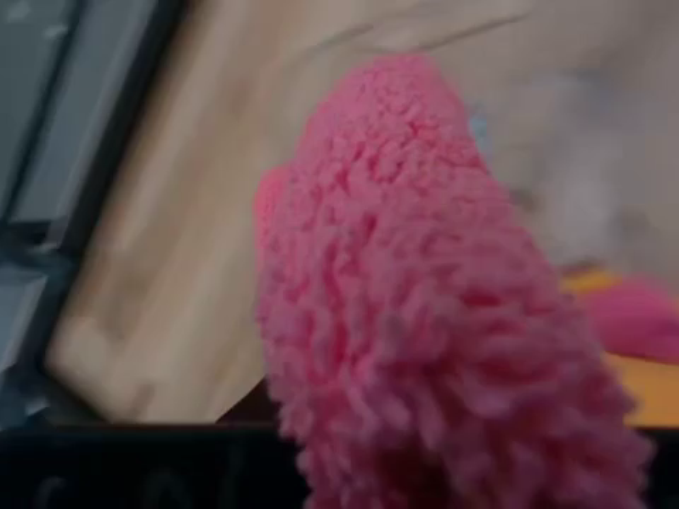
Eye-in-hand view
Q: Estimate depth: point [202, 67].
A: I'd say 31.4 centimetres.
Q: Estimate depth: point [26, 320].
A: Somewhere near 36.2 centimetres.
Q: Distance, point [402, 51] to point [202, 67]?
A: About 13.8 centimetres apart.
